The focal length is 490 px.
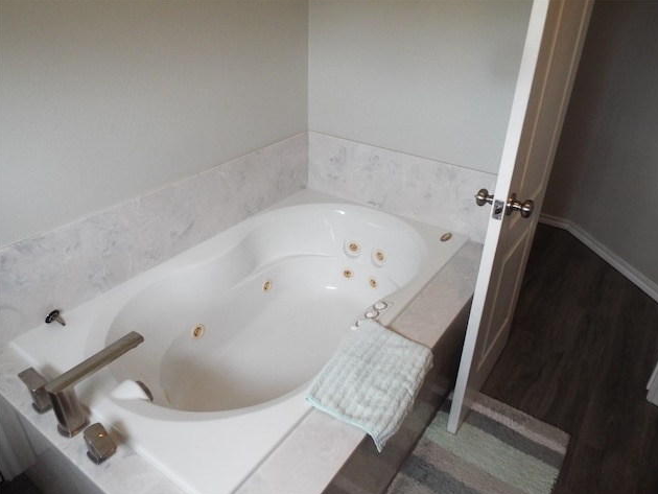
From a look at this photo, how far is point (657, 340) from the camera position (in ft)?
7.41

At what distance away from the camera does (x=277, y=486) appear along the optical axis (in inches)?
42.1

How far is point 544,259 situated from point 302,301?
4.96 ft

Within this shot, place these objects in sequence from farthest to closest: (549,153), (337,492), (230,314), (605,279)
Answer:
(605,279) → (230,314) → (549,153) → (337,492)

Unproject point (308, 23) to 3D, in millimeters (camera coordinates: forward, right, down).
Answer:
(2114, -87, -957)

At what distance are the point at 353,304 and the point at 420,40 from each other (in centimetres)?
113

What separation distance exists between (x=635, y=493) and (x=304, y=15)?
2144 millimetres

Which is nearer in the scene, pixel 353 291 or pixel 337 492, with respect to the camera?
pixel 337 492

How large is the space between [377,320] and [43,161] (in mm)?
1074

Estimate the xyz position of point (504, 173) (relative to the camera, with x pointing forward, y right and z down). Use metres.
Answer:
(1.25, 0.45, -0.19)

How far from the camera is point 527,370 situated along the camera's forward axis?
208 centimetres

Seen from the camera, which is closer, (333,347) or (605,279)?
(333,347)

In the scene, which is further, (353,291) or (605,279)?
(605,279)

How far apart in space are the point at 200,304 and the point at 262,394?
413 millimetres

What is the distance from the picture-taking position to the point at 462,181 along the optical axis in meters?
2.01

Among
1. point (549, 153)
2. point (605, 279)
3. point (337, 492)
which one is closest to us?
point (337, 492)

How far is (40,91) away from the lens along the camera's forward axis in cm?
131

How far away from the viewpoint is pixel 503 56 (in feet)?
5.67

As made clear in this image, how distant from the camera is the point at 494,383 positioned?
2013 millimetres

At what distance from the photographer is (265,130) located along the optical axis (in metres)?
2.11

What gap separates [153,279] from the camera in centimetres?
173

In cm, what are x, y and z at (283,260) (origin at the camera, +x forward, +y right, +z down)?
(224, -21, 6)

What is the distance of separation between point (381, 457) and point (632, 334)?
5.10 ft
